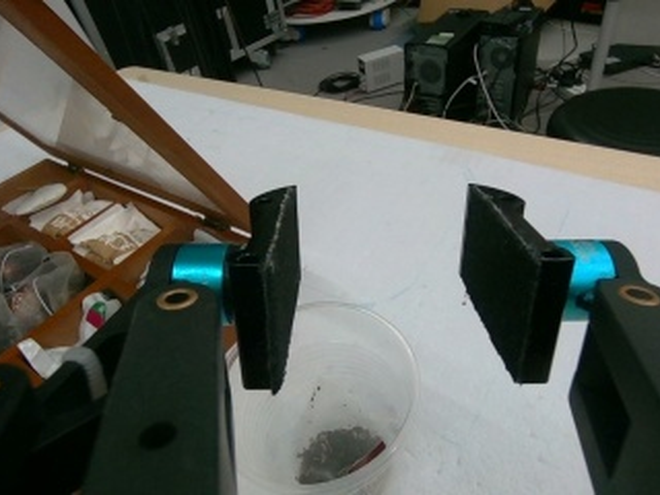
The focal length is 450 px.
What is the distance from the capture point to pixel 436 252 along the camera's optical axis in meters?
0.319

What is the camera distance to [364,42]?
105.14 inches

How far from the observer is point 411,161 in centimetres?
40.6

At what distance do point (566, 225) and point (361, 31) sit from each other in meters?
2.845

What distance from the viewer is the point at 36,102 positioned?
25.8cm

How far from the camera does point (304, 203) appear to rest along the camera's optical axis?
0.385 meters

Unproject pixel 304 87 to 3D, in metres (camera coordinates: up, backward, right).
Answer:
(0.823, -2.310, -0.130)

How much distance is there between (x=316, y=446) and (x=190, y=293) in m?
0.172

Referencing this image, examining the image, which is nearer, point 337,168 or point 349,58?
point 337,168

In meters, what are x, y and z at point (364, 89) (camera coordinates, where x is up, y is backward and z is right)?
(0.753, -2.131, 0.164)

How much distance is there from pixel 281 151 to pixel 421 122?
0.522 feet

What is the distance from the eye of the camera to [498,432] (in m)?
0.220

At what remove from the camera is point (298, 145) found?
0.460m

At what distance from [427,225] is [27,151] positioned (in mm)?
490

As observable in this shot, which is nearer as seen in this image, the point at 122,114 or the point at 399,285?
the point at 122,114

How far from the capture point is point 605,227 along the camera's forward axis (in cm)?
31.1

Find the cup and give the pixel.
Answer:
(333, 411)

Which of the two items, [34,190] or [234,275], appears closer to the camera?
[234,275]
